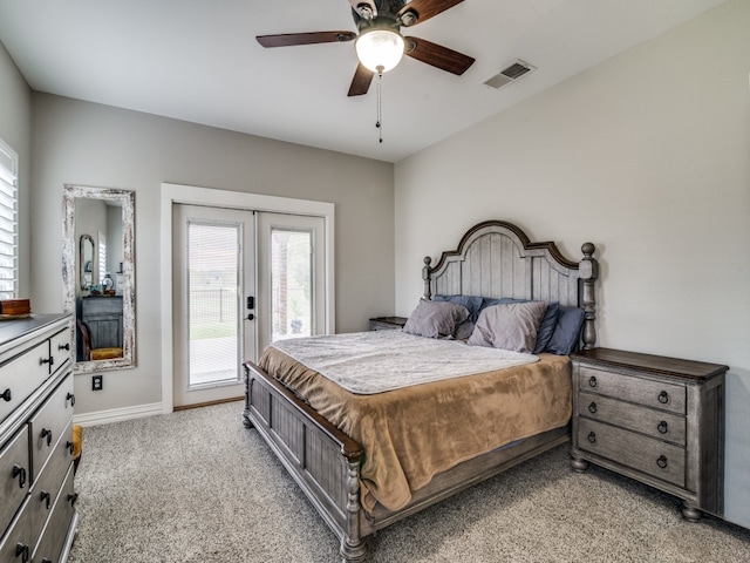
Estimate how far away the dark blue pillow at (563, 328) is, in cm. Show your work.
Opposite edges: (575, 307), (559, 355)
Actual size ~ 38.0 cm
Apparent size = sqrt((575 - 559)**2 + (355 - 307)**2) = 51 px
Focal length ~ 370 px
Depth = focal length * actual size / apparent size = 370 * 38.0 / 51 = 275.7 cm
